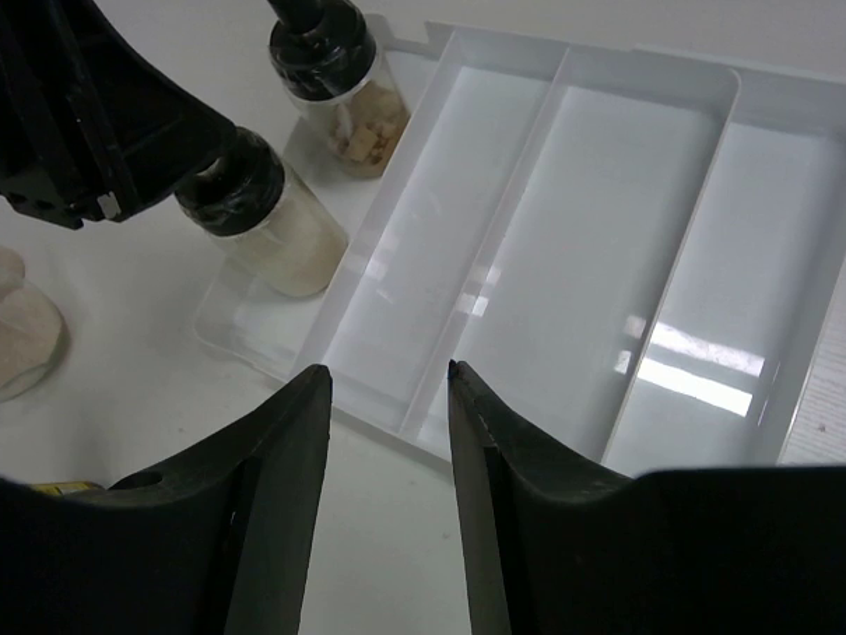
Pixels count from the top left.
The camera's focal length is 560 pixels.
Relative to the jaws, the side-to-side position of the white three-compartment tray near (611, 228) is 12.8 centimeters to the right.
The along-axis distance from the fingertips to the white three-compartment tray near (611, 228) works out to 16.5 centimeters.
